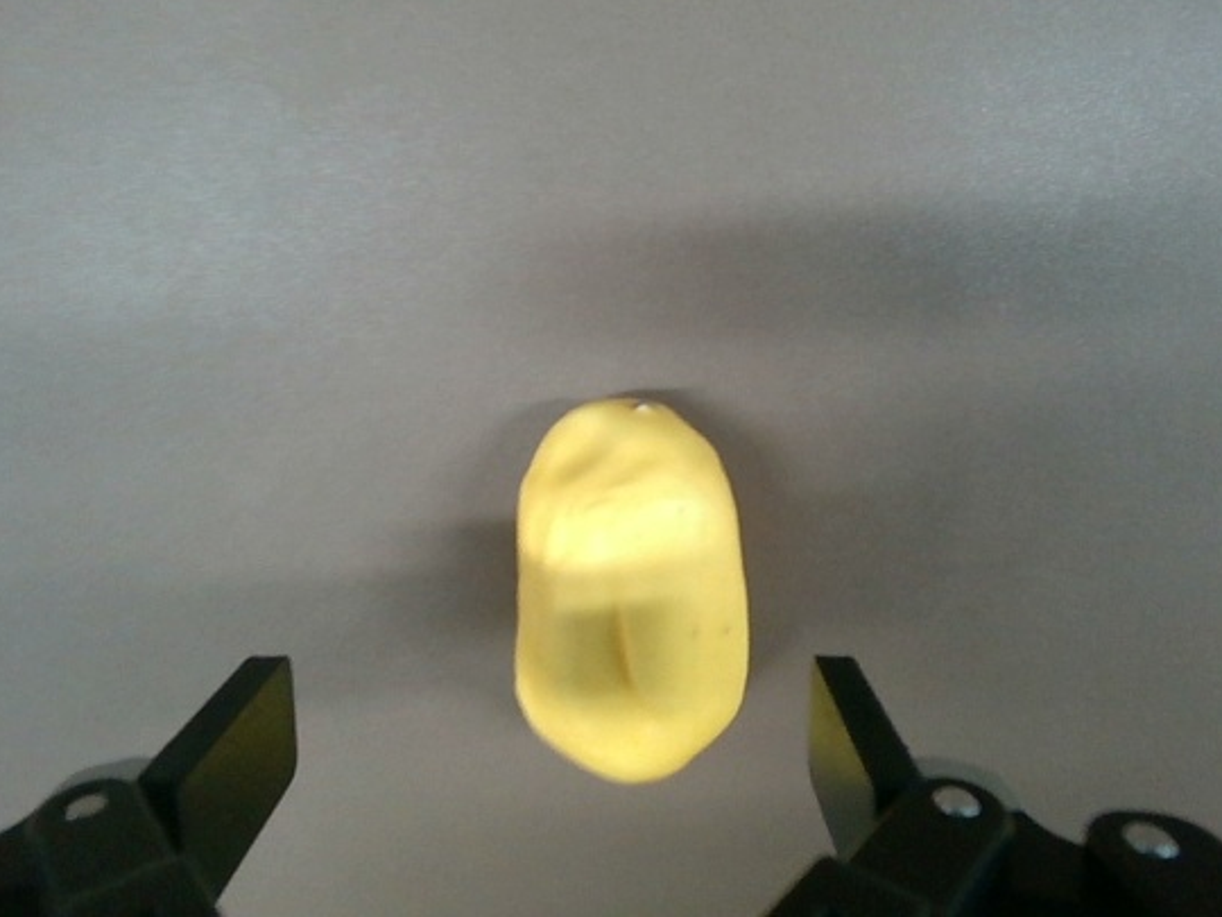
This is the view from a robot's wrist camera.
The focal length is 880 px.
How much is the width of the pale yellow potato? Reply in plain English.
The pale yellow potato: about 5.1 cm.
What's your best estimate of how long the pale yellow potato is? Reply in plain English.
8.7 cm end to end.
